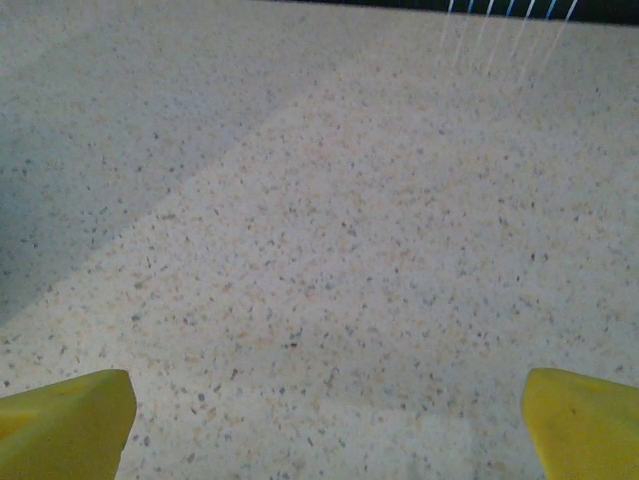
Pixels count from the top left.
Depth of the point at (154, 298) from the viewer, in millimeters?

~186 millimeters

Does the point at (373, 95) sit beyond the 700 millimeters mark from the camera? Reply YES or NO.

NO

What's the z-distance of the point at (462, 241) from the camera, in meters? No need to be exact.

~0.21 meters

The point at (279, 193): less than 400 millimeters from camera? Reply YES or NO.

YES

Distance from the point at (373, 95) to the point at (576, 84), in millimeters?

~159 millimeters

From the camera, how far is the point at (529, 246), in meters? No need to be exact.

~0.21 meters

